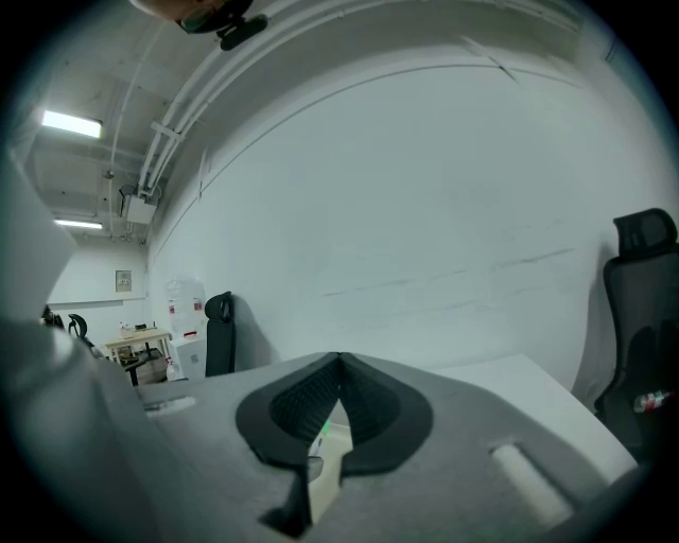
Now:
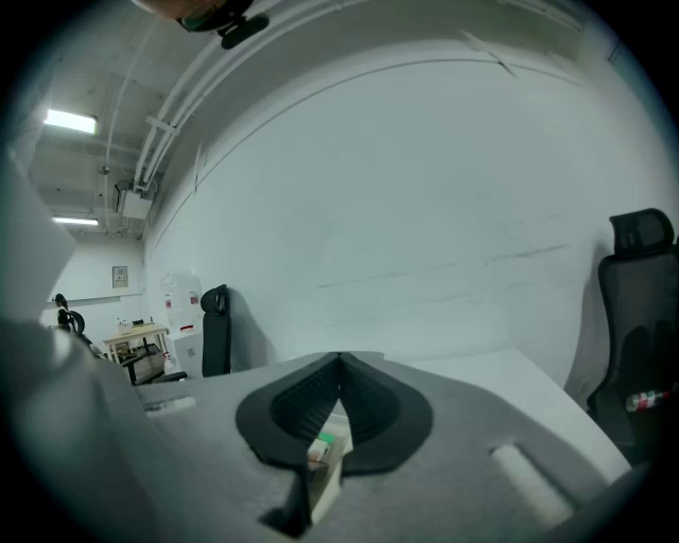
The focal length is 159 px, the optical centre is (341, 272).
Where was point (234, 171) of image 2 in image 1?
[239, 178]
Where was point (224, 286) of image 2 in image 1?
[228, 293]
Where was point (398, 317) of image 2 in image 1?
[406, 325]
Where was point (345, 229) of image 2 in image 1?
[351, 237]
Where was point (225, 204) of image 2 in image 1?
[230, 210]
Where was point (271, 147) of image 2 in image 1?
[275, 154]
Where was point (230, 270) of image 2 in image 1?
[235, 277]
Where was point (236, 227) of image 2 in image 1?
[240, 234]
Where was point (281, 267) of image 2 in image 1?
[287, 275]
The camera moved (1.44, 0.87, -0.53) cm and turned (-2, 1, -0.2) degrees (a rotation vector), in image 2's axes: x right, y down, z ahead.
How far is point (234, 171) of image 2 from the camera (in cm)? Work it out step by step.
Same point in image 1: (239, 178)
Lens distortion: too large to triangulate
Depth by eye ≈ 85.5 cm
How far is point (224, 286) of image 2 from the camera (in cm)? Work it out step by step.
Same point in image 1: (228, 293)
Lens distortion: too large to triangulate
Depth by eye ≈ 77.5 cm
